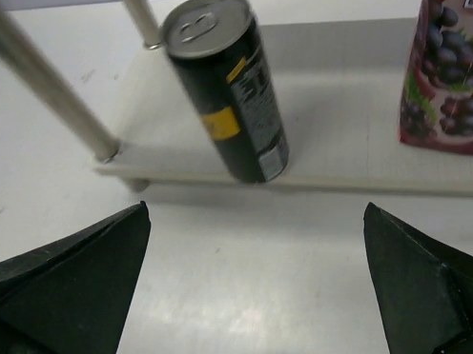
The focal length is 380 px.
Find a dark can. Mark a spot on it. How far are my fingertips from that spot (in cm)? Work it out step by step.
Where the fingertips would meet: pixel (254, 215), depth ≈ 14.9 cm
Dark can: pixel (213, 42), depth ≈ 20.4 cm
Ahead = object depth - fingertip depth = 20.4 - 14.9 = 5.5 cm
Right of the fingertips ≈ -2.5 cm
Down from the fingertips ≈ -8.8 cm
Straight-line distance = √(ahead² + right² + down²) = √(5.5² + (-2.5)² + (-8.8)²) = 10.7 cm
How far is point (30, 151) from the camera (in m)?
0.479
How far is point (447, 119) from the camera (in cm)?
26.2
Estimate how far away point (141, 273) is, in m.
0.366
